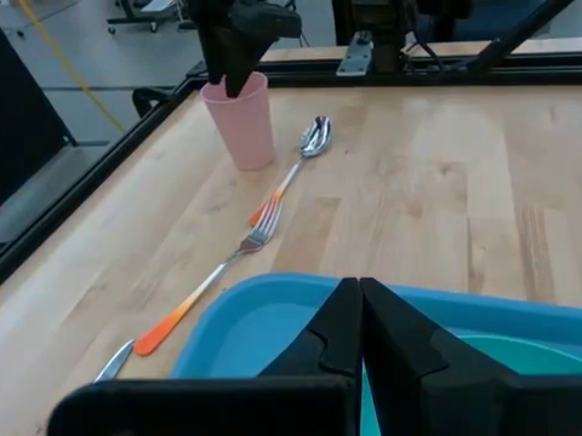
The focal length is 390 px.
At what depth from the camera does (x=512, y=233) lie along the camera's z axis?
1.227 feet

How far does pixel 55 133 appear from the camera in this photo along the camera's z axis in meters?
2.598

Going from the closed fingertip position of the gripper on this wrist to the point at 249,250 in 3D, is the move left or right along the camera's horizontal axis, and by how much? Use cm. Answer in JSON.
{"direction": "left", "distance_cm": 6.2}

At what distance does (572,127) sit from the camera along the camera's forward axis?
1.562 ft

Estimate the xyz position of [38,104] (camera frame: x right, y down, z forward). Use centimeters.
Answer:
(-152.2, -68.5, 246.8)

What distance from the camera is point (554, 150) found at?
0.451 m

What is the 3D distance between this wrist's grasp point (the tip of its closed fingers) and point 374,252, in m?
0.290

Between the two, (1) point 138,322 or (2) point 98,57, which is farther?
(2) point 98,57

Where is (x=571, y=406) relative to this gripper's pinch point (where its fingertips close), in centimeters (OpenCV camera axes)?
(0.8, -0.3, -7.5)

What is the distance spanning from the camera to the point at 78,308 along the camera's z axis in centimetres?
41.0

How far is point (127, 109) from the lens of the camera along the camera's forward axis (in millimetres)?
2898

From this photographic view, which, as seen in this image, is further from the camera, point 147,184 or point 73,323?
point 147,184

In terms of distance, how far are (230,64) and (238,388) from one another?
0.398 metres

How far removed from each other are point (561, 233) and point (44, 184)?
8.728 feet

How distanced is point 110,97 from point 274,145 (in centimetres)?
301.9

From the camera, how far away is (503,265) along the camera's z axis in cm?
34.8

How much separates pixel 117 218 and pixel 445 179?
407 millimetres

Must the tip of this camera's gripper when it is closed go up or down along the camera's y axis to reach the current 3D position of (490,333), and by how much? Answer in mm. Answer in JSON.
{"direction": "down", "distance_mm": 73}

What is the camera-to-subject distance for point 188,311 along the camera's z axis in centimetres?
38.1

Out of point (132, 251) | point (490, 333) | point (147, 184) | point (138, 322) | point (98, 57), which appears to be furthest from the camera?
point (98, 57)

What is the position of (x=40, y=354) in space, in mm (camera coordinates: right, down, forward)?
(-232, 127, 377)

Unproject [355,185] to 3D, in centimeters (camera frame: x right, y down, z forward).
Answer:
(7.9, -3.9, 47.1)

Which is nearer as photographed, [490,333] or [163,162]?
[490,333]

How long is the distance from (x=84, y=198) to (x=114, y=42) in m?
4.197

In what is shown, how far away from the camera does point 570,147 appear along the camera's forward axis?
45.0cm

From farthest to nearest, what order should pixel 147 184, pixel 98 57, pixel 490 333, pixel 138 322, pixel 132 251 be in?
pixel 98 57 → pixel 147 184 → pixel 132 251 → pixel 138 322 → pixel 490 333

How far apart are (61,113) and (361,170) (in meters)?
3.287
